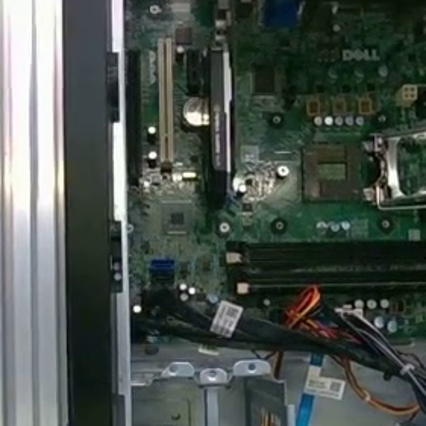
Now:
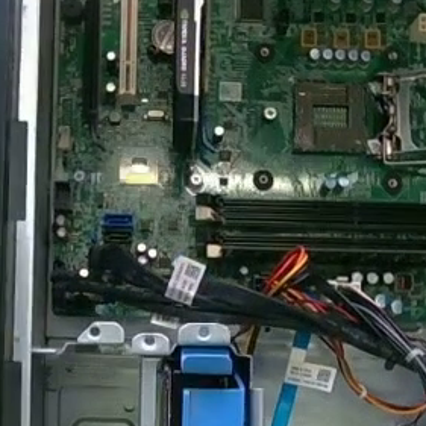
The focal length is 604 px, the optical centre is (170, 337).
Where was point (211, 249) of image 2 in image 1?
[241, 287]
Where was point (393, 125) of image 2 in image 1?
[384, 176]
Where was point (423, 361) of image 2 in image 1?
[414, 374]
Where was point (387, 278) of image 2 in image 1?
[383, 303]
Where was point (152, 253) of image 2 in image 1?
[191, 291]
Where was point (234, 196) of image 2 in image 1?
[256, 240]
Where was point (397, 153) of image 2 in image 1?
[389, 200]
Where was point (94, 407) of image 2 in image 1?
[148, 416]
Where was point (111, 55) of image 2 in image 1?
[152, 129]
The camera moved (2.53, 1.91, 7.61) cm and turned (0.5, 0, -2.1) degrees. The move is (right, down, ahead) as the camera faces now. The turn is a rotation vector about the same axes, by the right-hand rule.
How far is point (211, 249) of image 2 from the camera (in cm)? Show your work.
In image 1: (241, 287)
Lens distortion: small
Without the rotation = (241, 287) rotated by (-0.5, 0, 2.1) degrees = (243, 295)
Disparity in y = 295 - 249 = 46 px
Pixels from centre = 295 - 337 = -42 px
Depth = (focal length · move down - pixels from centre · move ahead) / disparity = (604 · 1.91 - (-42) · 7.61) / 46 = (1153.64 - (-319.62)) / 46 = 1473.26 / 46 = 32.0 cm
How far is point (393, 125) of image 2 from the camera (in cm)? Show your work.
In image 1: (384, 176)
Lens distortion: small
Without the rotation = (384, 176) rotated by (-0.5, 0, 2.1) degrees = (389, 190)
Disparity in y = 190 - 125 = 65 px
Pixels from centre = 190 - 337 = -147 px
Depth = (focal length · move down - pixels from centre · move ahead) / disparity = (604 · 1.91 - (-147) · 7.61) / 65 = (1153.64 - (-1118.67)) / 65 = 2272.31 / 65 = 35.0 cm
